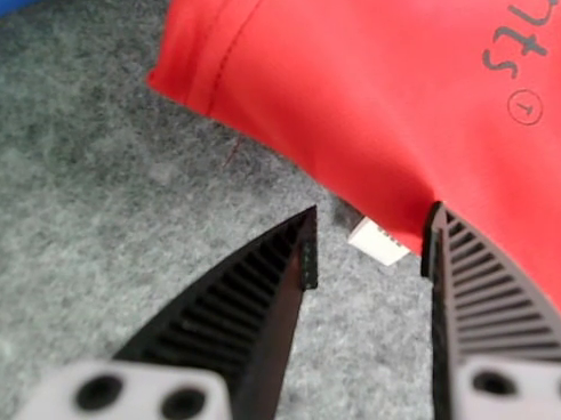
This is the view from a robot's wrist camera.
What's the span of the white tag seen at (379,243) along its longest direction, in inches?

Somewhere around 0.6 in.

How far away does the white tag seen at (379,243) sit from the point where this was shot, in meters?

Close to 0.148 m.

